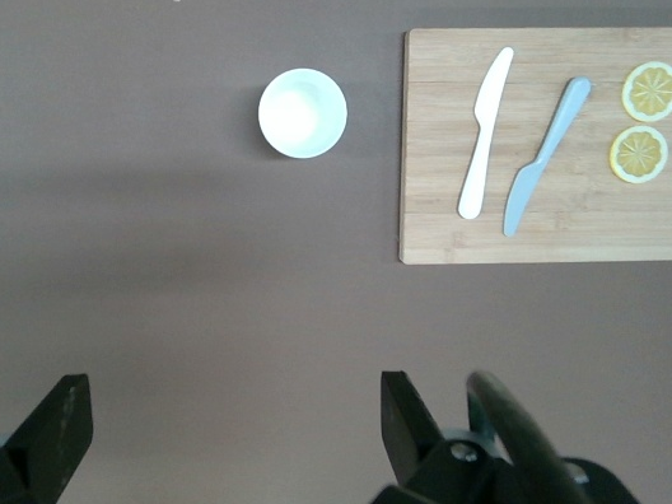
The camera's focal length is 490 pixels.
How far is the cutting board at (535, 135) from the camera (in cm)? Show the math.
Real span ≈ 23.7 cm
Endpoints: (535, 28), (535, 261)
Span in the image = 261 − 28 = 233 px
Distance from the camera = focal length × real span ÷ span in the image = 490 × 23.7 ÷ 233 = 49.8 cm
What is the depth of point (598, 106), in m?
0.493
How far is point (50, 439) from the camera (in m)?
0.121
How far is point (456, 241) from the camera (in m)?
0.511
